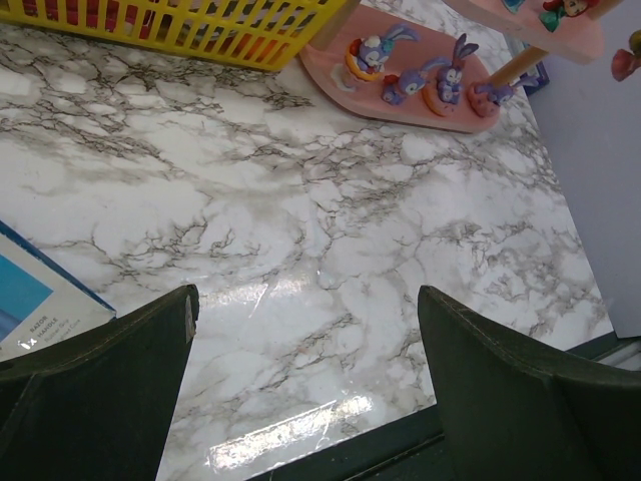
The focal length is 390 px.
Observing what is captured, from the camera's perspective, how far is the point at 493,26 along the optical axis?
15.65 inches

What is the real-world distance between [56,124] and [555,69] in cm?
91.3

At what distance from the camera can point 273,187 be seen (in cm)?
42.0

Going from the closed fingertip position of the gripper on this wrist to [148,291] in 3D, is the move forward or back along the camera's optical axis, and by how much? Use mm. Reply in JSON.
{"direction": "forward", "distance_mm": 176}

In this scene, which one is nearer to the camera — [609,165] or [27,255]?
[27,255]

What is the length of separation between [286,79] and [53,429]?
0.469 metres

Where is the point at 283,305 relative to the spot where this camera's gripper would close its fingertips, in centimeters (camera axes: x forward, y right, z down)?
(23.6, -3.2, 4.0)

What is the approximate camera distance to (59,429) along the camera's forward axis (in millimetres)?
73

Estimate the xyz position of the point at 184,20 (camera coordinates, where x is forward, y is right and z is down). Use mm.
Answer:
(359, -128, -208)

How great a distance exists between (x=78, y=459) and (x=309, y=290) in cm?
32.9

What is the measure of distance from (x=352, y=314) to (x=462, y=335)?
32.4 cm

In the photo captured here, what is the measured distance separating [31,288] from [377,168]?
38.8cm

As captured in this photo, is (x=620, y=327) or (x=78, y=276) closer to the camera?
(x=78, y=276)

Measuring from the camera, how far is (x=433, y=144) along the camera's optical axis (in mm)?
591

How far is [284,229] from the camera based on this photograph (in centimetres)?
41.2

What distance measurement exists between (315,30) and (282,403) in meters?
0.369

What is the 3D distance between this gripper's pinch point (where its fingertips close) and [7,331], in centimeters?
22.1

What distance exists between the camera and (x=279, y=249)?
402 mm

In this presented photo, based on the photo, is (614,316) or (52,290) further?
(614,316)

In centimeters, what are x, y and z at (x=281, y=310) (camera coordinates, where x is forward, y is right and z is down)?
(38.2, -4.0, 6.3)

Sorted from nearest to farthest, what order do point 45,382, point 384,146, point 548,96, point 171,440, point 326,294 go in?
point 45,382 → point 171,440 → point 326,294 → point 384,146 → point 548,96

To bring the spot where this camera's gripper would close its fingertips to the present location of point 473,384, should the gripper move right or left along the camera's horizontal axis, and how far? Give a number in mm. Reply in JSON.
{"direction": "right", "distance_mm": 43}

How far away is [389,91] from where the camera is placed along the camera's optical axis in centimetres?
50.6

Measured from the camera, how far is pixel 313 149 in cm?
46.6

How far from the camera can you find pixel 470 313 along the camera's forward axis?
0.112m

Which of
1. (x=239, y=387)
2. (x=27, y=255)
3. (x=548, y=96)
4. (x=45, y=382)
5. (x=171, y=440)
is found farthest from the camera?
(x=548, y=96)

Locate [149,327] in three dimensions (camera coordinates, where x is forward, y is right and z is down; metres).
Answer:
(0.110, -0.049, 0.023)
